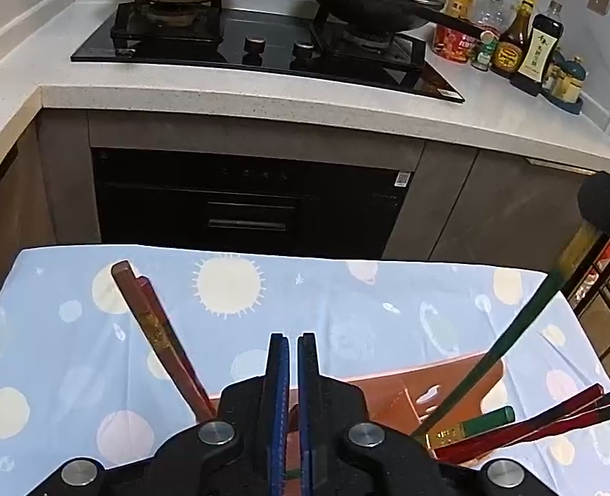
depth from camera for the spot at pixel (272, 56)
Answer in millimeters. 792 millimeters
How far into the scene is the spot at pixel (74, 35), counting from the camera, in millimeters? 754 millimeters
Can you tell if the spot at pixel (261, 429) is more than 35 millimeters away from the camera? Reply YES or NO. YES
